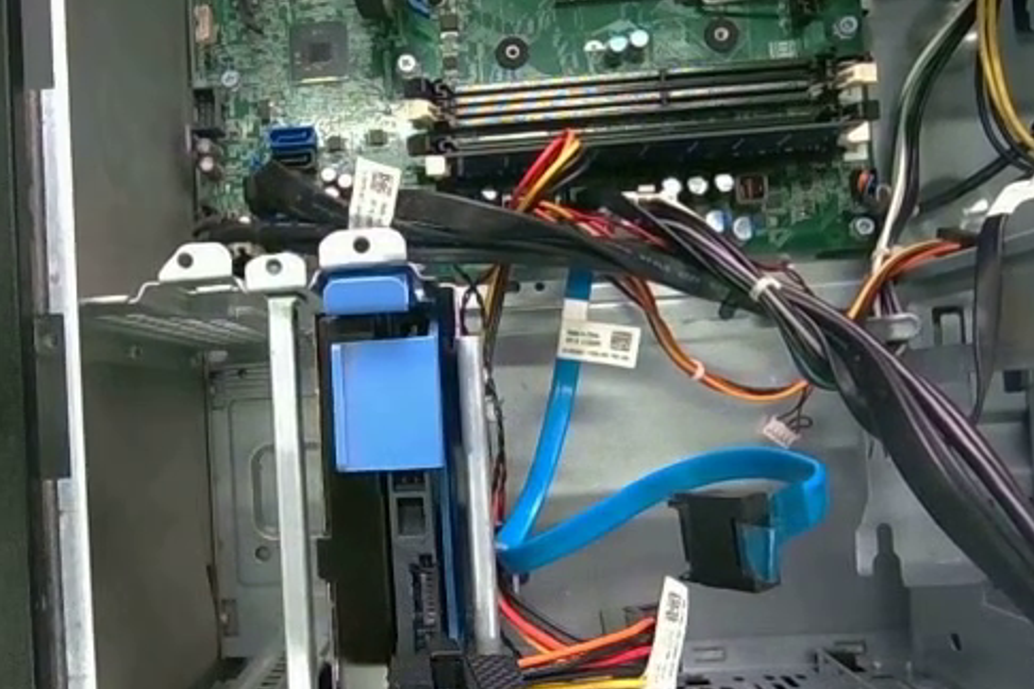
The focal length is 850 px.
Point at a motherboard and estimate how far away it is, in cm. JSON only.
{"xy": [415, 11], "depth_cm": 30.7}
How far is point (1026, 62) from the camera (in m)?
0.30
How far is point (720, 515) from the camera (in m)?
0.18
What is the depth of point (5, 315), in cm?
15.7
